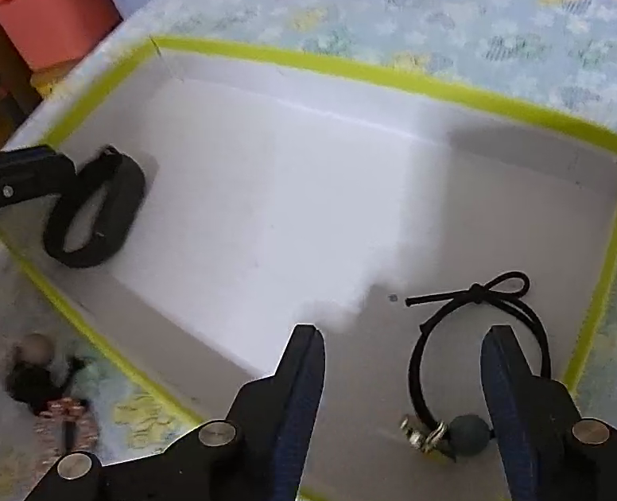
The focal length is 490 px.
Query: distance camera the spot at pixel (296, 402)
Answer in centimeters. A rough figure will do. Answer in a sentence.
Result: From where the picture was taken, the spot at pixel (296, 402) is about 9 centimeters away.
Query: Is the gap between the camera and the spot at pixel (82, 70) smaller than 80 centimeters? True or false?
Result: True
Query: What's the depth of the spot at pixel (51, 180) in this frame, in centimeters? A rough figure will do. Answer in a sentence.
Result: Relative to the camera, the spot at pixel (51, 180) sits at a depth of 21 centimeters.
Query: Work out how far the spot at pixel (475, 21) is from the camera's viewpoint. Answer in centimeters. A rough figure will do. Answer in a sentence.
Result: The spot at pixel (475, 21) appears at a camera distance of 25 centimeters.
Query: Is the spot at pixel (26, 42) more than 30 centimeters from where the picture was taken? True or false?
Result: True
